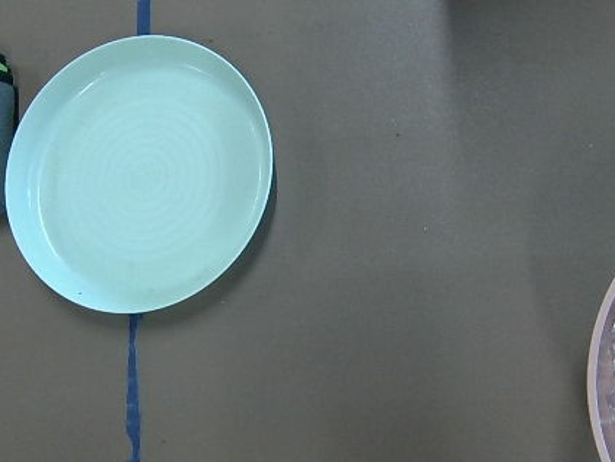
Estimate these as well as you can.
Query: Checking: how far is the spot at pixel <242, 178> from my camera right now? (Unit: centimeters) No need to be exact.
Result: About 45 cm
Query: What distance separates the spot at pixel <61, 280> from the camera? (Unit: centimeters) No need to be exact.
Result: About 45 cm
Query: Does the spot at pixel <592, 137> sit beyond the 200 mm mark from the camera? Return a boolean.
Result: True
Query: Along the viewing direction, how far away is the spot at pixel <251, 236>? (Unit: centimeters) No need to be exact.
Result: About 44 cm
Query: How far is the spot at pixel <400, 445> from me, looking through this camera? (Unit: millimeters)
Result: About 394 mm
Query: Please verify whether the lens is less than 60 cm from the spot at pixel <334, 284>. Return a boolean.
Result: True
